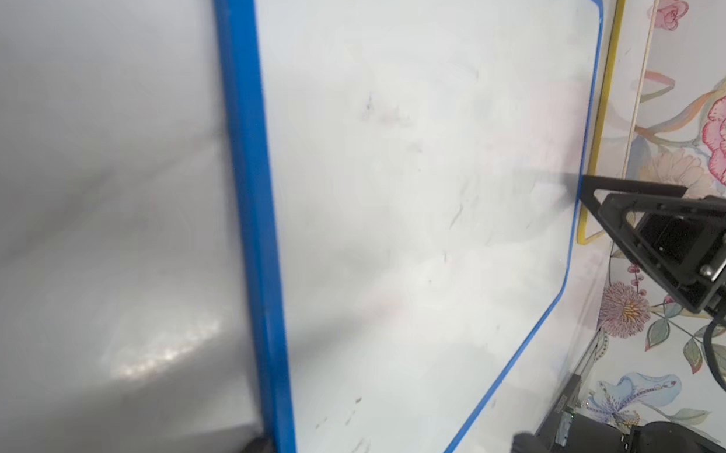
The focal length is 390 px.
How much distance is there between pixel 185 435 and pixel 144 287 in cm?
3.1

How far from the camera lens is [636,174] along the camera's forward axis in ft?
2.04

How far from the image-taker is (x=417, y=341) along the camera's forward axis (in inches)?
5.58

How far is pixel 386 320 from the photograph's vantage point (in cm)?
12.4

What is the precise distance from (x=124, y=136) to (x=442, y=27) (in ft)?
0.29

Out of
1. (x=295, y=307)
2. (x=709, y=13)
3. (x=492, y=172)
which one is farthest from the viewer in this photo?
(x=709, y=13)

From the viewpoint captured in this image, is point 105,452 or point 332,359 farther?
point 332,359

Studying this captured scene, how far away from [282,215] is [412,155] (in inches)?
1.83

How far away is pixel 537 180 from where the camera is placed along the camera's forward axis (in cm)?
22.7

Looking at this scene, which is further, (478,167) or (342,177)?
(478,167)

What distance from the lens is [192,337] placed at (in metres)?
0.08

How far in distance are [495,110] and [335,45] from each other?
0.292 feet

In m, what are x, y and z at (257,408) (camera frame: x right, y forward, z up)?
(-0.024, 0.092, -0.040)

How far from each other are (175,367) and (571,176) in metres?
0.30

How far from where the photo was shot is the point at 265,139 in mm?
78

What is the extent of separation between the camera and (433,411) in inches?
6.47

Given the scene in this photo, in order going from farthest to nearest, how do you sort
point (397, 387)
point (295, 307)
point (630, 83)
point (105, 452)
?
point (630, 83), point (397, 387), point (295, 307), point (105, 452)

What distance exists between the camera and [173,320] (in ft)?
0.24

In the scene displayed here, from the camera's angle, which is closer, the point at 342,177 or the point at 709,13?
the point at 342,177

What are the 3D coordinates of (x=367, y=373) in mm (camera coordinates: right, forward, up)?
(2, 122, -43)

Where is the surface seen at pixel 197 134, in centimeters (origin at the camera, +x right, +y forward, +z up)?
(-2.8, 7.0, 1.5)

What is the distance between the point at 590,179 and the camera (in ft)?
0.97

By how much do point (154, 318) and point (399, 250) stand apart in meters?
0.07
